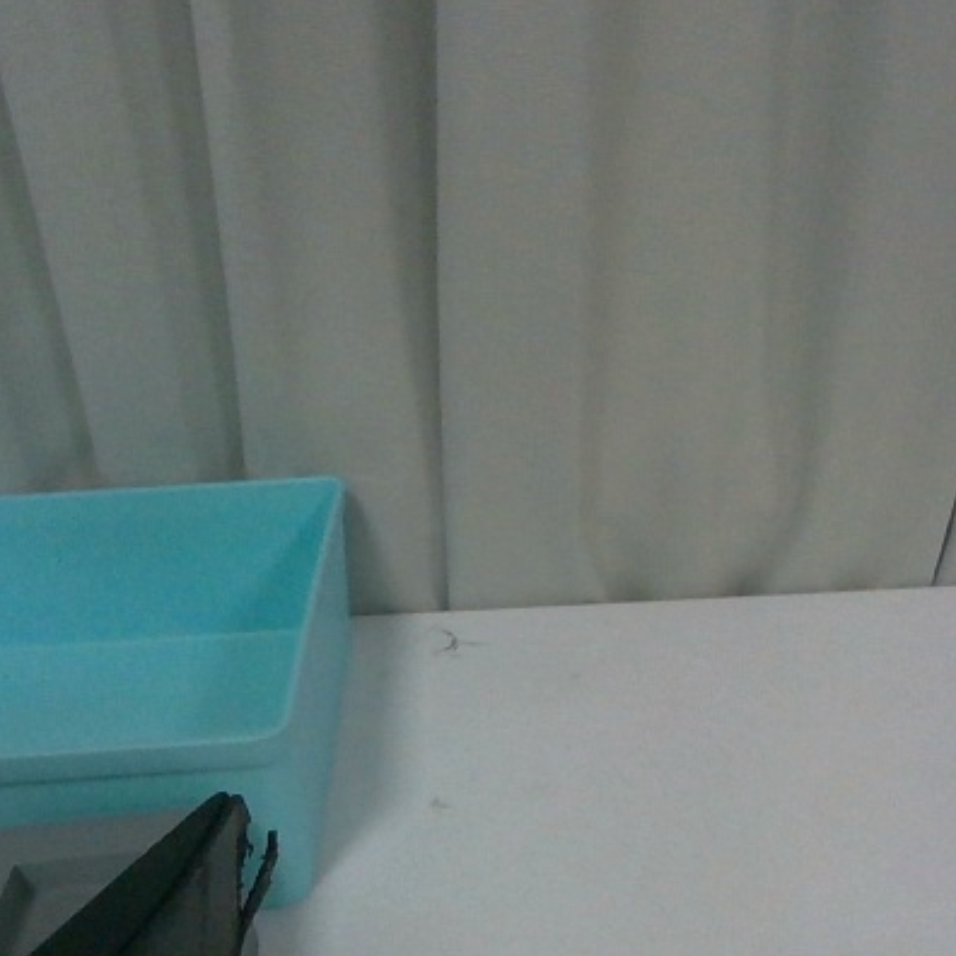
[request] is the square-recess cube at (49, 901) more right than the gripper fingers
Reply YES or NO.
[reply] NO
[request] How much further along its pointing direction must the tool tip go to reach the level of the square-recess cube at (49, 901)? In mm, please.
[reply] Approximately 163 mm
